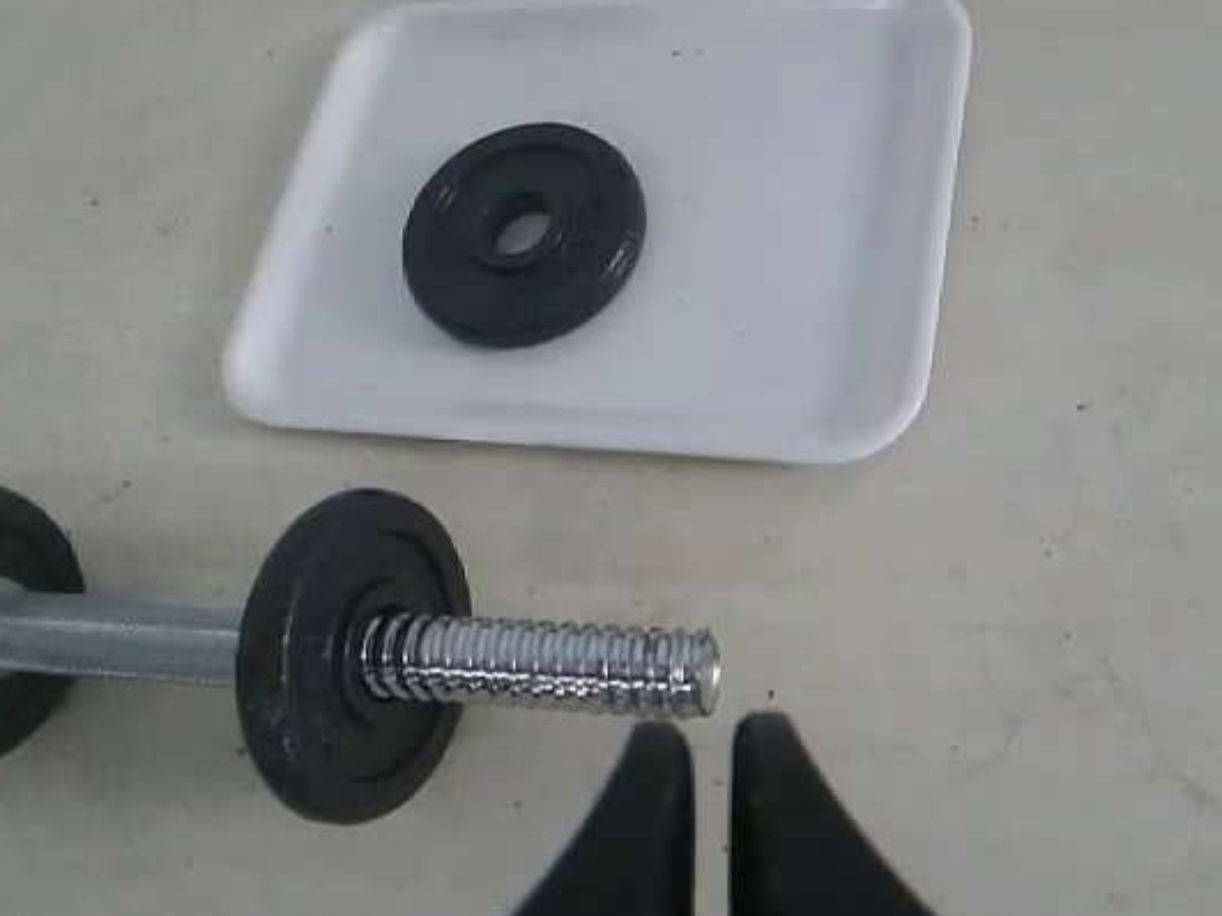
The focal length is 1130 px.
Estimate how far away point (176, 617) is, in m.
0.334
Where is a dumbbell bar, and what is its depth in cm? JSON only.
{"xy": [353, 652], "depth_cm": 30.7}
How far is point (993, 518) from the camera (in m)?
0.340
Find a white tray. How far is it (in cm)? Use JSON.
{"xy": [783, 123], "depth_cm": 41.6}
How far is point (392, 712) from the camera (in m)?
0.319
